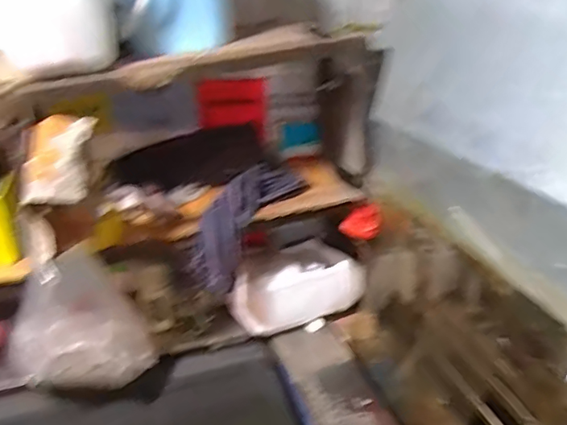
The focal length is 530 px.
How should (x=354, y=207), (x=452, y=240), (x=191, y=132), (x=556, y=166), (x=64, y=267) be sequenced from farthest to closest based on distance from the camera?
(x=191, y=132) > (x=354, y=207) > (x=64, y=267) > (x=452, y=240) > (x=556, y=166)

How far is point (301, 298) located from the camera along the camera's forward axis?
109.7cm

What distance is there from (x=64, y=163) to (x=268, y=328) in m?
0.516

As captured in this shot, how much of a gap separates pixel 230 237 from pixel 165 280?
348mm

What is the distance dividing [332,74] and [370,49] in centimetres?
13.9

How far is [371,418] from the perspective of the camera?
86.4cm

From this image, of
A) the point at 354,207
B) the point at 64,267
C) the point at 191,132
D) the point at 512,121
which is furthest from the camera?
the point at 191,132

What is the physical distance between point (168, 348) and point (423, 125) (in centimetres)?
65.5

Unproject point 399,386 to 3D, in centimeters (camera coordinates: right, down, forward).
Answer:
(21.7, 32.8, 99.6)

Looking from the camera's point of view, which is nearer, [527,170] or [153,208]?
[527,170]

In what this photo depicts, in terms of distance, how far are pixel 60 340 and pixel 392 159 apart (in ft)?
2.077

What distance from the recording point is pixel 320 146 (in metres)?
1.232

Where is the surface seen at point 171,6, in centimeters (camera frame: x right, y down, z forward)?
(-18.9, -35.1, 90.0)

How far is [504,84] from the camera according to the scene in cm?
71.2

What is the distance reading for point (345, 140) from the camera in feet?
3.760

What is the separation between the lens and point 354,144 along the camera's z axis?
110.3cm

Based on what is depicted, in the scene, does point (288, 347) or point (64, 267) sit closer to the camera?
point (64, 267)

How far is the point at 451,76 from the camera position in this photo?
0.819m

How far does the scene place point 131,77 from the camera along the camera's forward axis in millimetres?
851

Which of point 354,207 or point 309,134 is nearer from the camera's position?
point 354,207

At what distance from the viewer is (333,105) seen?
3.709 ft

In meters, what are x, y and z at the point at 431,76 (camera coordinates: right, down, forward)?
(0.238, -0.220, 0.855)

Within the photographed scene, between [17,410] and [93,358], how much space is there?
22.9 centimetres
